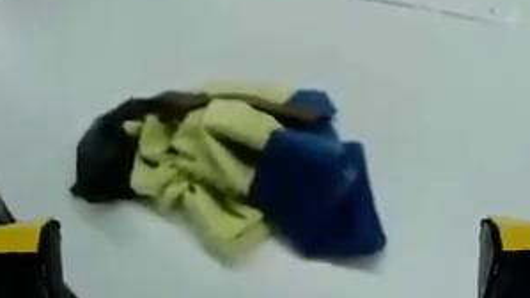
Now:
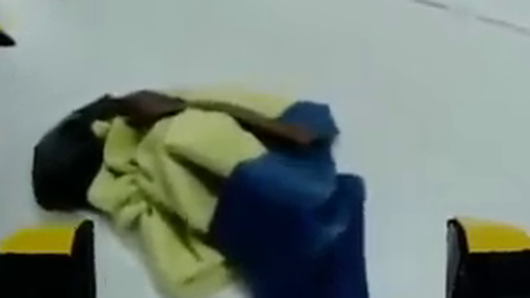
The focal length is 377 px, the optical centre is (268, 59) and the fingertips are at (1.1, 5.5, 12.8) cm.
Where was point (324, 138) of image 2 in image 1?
[326, 116]
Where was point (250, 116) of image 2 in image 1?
[264, 102]
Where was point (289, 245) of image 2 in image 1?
[316, 197]
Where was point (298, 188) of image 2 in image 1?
[316, 153]
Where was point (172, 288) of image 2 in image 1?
[222, 246]
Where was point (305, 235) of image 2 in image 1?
[327, 188]
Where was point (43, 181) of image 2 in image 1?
[91, 176]
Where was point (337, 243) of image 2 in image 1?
[351, 191]
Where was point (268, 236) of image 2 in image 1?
[301, 187]
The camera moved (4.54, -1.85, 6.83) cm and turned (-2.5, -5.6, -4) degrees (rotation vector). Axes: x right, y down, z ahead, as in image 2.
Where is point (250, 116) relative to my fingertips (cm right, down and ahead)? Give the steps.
In image 1: (264, 102)
Lens distortion: small
With the camera's turn undone = (264, 102) rotated by (2.5, 5.6, 4) degrees = (298, 86)
Disparity in x = 298 − 250 = 48 px
Pixels from centre = 298 − 268 = 30 px
Depth = (focal length × move right − pixels from centre × move ahead) / disparity = (377 × 4.54 − 30 × 6.83) / 48 = (1711.58 − 204.9) / 48 = 1506.68 / 48 = 31.4 cm
Right of the camera = (x − centre x) × depth / focal length = (250 − 268) × 31.4 / 377 = -1.5 cm
Down from the camera = (y − centre y) × depth / focal length = (116 − 59) × 31.4 / 377 = 4.7 cm
From the fingertips = (right, down, depth) − fingertips = (-1.5, 4.7, 31.4) − (1.1, 5.5, 12.8) = (-2.6, -0.8, 18.6) cm
Between the fingers? no
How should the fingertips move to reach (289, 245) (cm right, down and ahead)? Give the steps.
In image 1: (316, 197)
Lens distortion: too large to triangulate
Depth ≈ 20.2 cm
Right of the camera ≈ 1.3 cm
Down from the camera ≈ 10.9 cm
From the fingertips = (right, down, depth) − fingertips = (1.3, 10.9, 20.2) − (1.1, 5.5, 12.8) = (0.2, 5.4, 7.4) cm
Between the fingers? no
